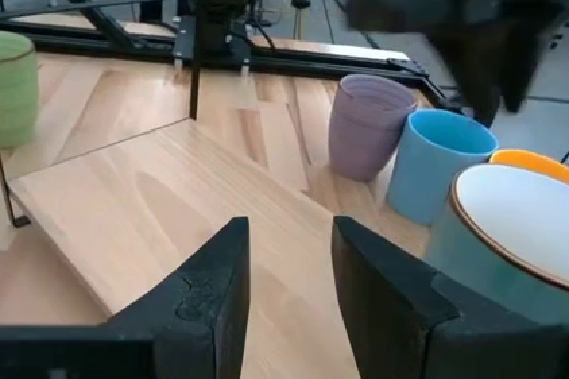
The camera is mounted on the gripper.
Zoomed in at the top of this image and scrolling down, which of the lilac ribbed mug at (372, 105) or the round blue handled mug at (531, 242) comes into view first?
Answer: the lilac ribbed mug
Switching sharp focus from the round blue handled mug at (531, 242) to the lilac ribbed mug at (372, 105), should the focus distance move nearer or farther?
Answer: farther
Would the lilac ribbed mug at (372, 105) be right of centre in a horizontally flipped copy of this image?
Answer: no
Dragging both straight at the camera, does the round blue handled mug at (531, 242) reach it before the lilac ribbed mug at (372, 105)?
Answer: yes
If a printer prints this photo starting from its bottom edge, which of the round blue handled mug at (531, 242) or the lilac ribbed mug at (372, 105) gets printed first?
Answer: the round blue handled mug
